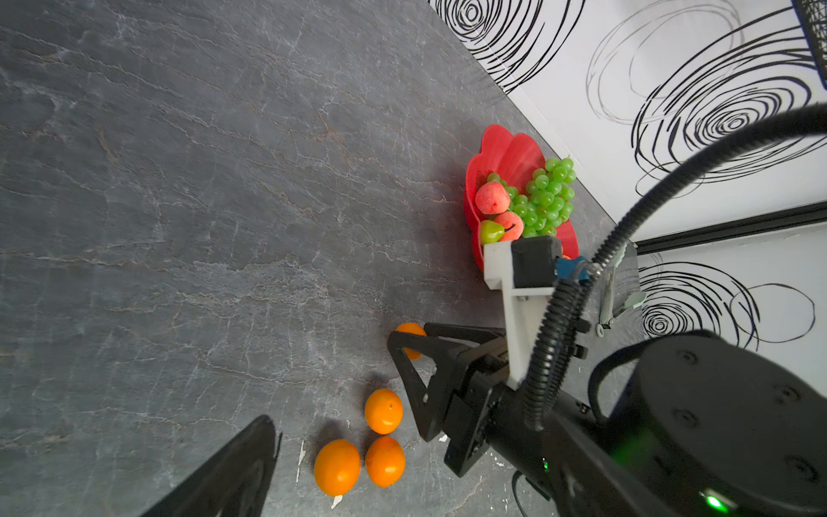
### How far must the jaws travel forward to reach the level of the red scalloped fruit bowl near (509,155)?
approximately 37.6 cm

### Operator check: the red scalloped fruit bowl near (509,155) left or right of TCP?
right

